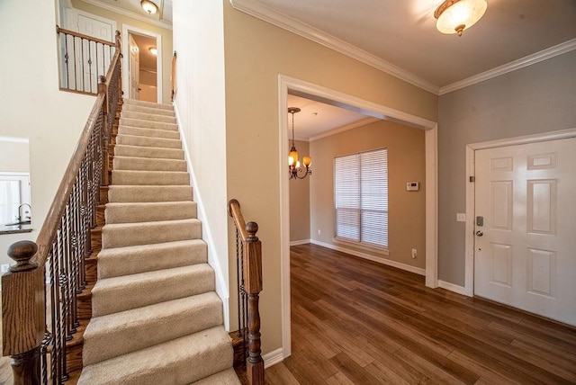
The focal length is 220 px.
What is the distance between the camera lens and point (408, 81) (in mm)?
2898

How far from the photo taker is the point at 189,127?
3.00 meters

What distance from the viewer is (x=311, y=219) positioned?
20.9ft

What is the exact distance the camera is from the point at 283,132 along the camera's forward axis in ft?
6.26

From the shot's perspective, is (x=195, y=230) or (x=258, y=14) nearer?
(x=258, y=14)

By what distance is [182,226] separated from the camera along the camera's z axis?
2.29m

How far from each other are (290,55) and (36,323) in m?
2.27

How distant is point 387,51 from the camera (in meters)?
2.39

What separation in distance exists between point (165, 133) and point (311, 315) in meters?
3.42

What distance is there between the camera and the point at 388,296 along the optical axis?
3.06 metres

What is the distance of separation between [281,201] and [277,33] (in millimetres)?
1441

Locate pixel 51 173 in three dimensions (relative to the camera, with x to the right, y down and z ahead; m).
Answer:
(-3.50, -0.29, 3.30)

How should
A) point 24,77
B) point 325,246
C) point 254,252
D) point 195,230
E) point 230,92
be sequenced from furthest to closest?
point 325,246 > point 24,77 > point 195,230 > point 230,92 > point 254,252

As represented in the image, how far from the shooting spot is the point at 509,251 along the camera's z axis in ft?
8.91

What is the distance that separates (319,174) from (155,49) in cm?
553

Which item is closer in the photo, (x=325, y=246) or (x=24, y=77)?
(x=24, y=77)

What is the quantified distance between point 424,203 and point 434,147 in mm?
1000

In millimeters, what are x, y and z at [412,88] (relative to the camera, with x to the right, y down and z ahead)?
(1658, -1383, 2969)

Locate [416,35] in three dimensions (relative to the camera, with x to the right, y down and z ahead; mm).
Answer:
(1224, -1498, 2129)

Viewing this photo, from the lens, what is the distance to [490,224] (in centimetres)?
287

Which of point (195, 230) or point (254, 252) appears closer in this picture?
point (254, 252)

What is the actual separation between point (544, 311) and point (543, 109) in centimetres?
224

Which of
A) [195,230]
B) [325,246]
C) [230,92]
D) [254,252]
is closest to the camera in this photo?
[254,252]
